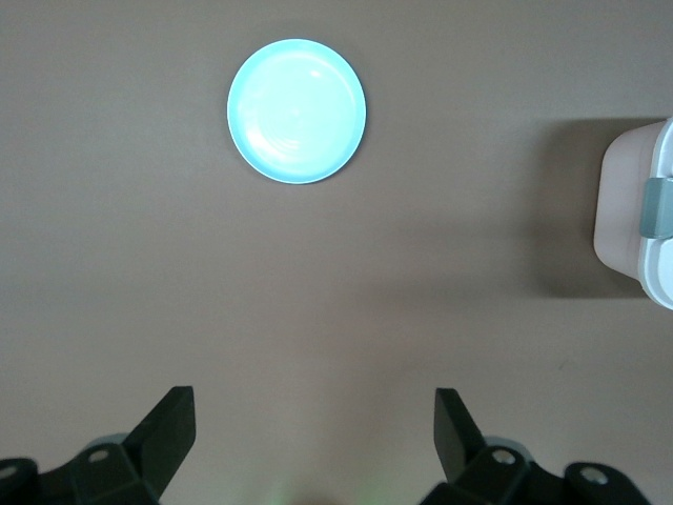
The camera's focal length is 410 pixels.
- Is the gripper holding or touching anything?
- No, its fingers are apart with nothing between them.
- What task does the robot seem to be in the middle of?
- Possibly tabletop pick-and-place
- Estimate depth: the spot at pixel (179, 39).
- 54.5 cm.
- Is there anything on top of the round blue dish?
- No, the round blue dish is empty.
- Where along the depth axis is the spot at pixel (297, 440), counting from the camera?
- 65.8 cm.
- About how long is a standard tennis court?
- A standard tennis court is about 23.8 metres long.
- distance the spot at pixel (120, 379) and the spot at pixel (66, 39)
- 49.6 cm.
- Is it the case that the grey latch at (657, 208) lies farther from the camera than the spot at pixel (120, 379)? Reply YES or NO.
- NO.
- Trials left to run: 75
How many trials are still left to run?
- 75 trials
